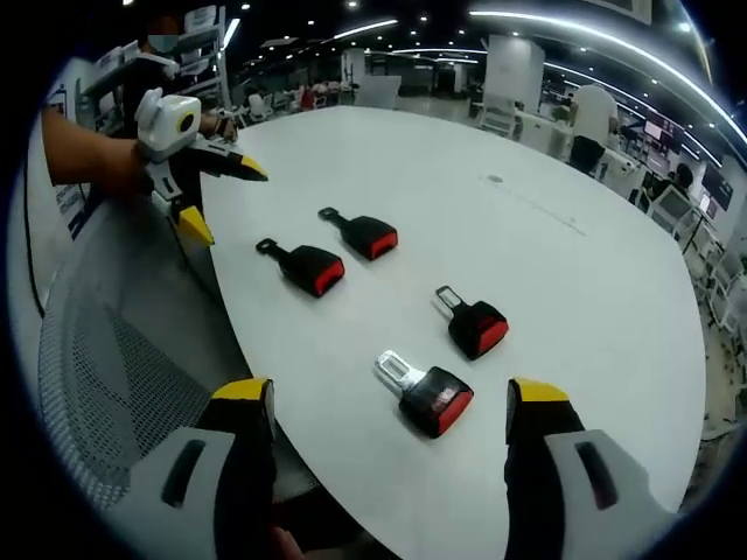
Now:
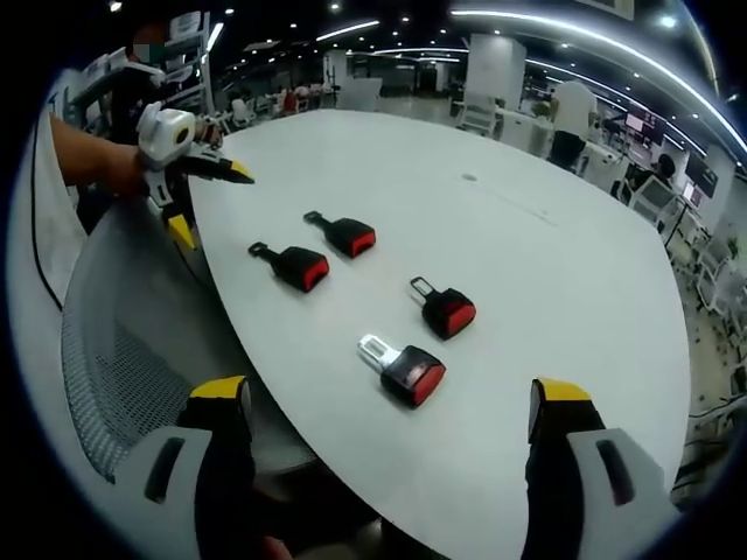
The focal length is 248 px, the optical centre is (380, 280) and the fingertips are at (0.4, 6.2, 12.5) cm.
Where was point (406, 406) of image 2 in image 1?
[427, 435]
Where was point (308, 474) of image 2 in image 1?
[310, 499]
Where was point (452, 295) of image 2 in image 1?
[483, 309]
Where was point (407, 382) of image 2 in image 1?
[432, 410]
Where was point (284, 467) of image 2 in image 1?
[286, 493]
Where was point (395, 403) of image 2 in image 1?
[414, 431]
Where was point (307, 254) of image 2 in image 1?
[321, 255]
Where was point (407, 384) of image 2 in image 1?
[431, 413]
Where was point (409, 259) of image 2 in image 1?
[432, 264]
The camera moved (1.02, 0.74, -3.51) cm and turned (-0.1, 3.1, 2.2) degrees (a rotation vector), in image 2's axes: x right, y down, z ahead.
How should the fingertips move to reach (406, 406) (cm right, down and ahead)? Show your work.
In image 1: (427, 435)
Lens distortion: too large to triangulate
Depth by eye ≈ 21.8 cm
Right of the camera ≈ 2.6 cm
Down from the camera ≈ 12.2 cm
From the fingertips = (right, down, depth) − fingertips = (2.6, 12.2, 21.8) − (0.4, 6.2, 12.5) = (2.2, 6.0, 9.3) cm
Would the fingertips close on that exact spot? no
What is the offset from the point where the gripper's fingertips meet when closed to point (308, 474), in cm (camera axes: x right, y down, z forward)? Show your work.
In image 1: (310, 499)
Lens distortion: too large to triangulate
Depth by eye ≈ 16.9 cm
Right of the camera ≈ -6.6 cm
Down from the camera ≈ 17.8 cm
From the fingertips = (right, down, depth) − fingertips = (-6.6, 17.8, 16.9) − (0.4, 6.2, 12.5) = (-7.0, 11.6, 4.4) cm
Would the fingertips close on that exact spot? no
